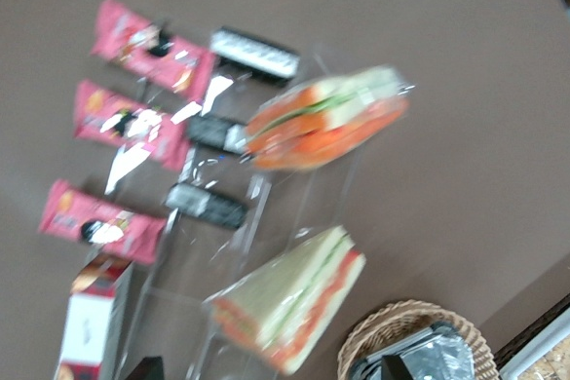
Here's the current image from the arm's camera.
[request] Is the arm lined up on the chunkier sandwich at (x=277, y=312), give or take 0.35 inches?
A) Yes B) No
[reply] B) No
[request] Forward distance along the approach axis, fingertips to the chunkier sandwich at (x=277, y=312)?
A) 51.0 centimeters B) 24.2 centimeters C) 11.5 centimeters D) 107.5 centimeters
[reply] C) 11.5 centimeters
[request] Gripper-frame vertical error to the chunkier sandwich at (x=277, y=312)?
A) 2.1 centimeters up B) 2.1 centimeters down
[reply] B) 2.1 centimeters down
